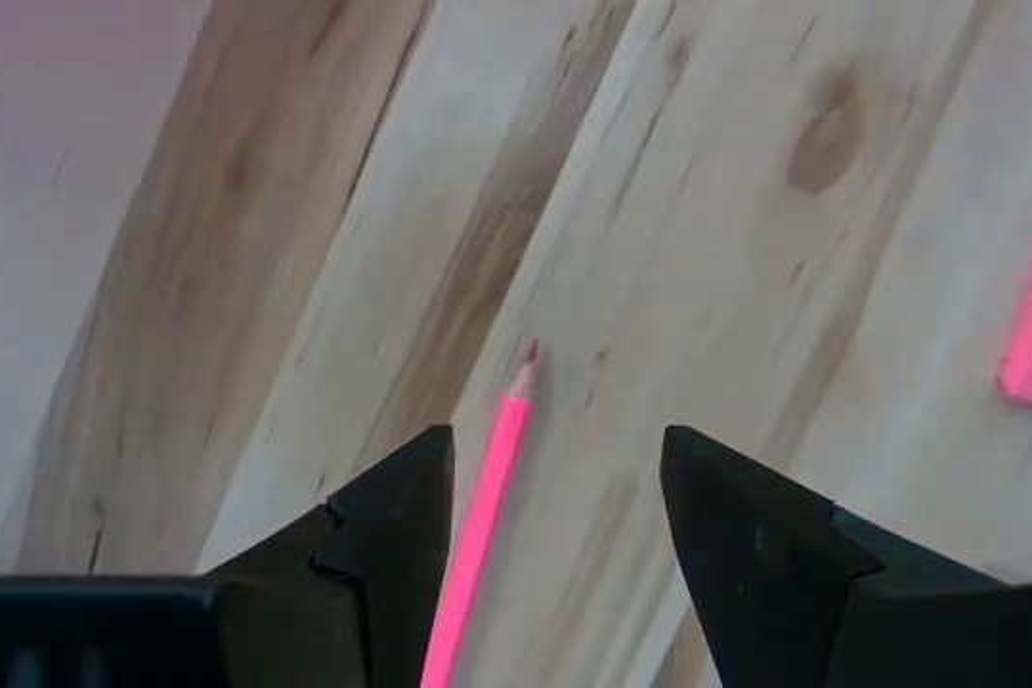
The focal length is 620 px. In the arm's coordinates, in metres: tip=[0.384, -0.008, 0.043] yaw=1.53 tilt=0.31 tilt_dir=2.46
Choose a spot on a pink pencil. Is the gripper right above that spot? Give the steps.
Pink pencil: pixel (480, 505)
Going straight down, the gripper lands at: (512, 401)
Gap right in the picture ≈ -0.008 m
Gap up in the picture ≈ -0.027 m
Picture right, in the arm's axes = (cos(yaw), sin(yaw)) = (cos(1.53), sin(1.53)) = (0.041, 0.999)
Picture up, in the arm's axes = (-sin(yaw), cos(yaw)) = (-0.999, 0.041)
Move = gap right × picture right + gap up × picture up = -0.008 × (0.041, 0.999) + (-0.027) × (-0.999, 0.041) = (0.027, -0.009) m
New position = tip + move = (0.384, -0.008) + (0.027, -0.009) = (0.411, -0.017) m
Distance to move = √(0.027² + (-0.009)²) = 0.028 m
Lined up (within 0.02 m)? 0.028 ≥ 0.02, so no
